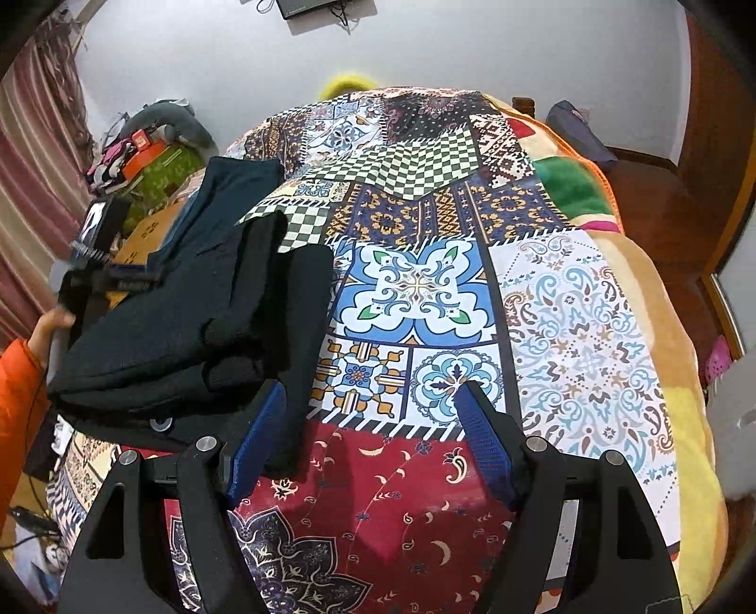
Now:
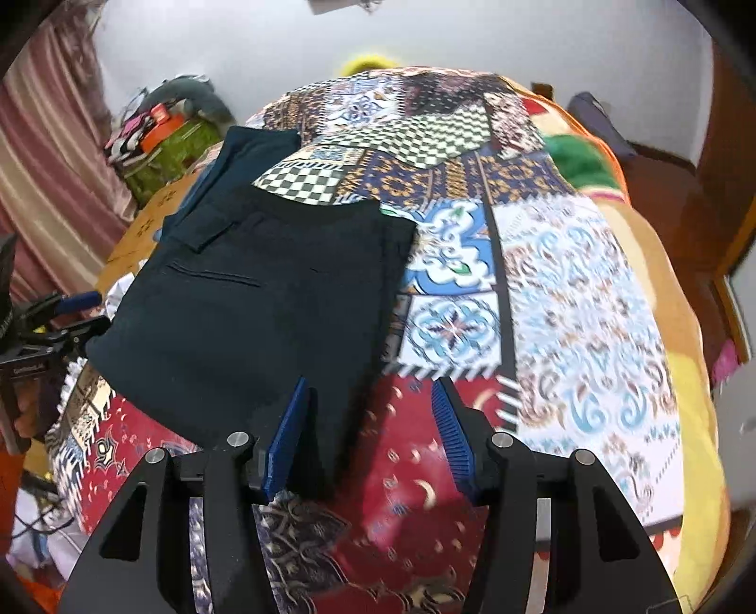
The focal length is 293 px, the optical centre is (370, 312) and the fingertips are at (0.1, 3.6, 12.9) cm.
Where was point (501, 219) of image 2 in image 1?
[498, 261]
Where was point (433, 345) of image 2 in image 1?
[438, 404]
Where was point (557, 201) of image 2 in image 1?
[554, 238]
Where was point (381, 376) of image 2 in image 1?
[388, 440]
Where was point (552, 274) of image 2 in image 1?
[553, 322]
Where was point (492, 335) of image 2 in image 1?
[496, 390]
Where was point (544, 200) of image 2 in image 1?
[540, 238]
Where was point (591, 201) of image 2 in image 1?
[588, 236]
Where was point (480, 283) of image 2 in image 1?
[480, 333]
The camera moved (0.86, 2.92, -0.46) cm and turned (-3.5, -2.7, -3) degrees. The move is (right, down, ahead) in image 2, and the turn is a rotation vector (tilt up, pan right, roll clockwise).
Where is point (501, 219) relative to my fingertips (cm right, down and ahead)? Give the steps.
Same point in image 1: (498, 261)
Lens distortion: too large to triangulate
Depth by eye ≈ 23.0 cm
Right of the camera ≈ 11.5 cm
Down from the camera ≈ -8.2 cm
Offset = (right, down, depth) − fingertips = (11.5, -8.2, 23.0) − (0.1, 3.6, 12.9) = (11.4, -11.8, 10.1) cm
Would the fingertips close on that exact spot? no
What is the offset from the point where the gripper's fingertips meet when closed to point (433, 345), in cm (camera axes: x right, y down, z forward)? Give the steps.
Same point in image 1: (438, 404)
Lens distortion: too large to triangulate
Depth by eye ≈ 18.0 cm
Right of the camera = (x − centre x) × depth / focal length = (433 − 370) × 18.0 / 293 = 3.9 cm
Down from the camera = (y − centre y) × depth / focal length = (345 − 312) × 18.0 / 293 = 2.0 cm
Offset = (right, down, depth) − fingertips = (3.9, 2.0, 18.0) − (0.1, 3.6, 12.9) = (3.8, -1.6, 5.1) cm
Would the fingertips close on that exact spot? no
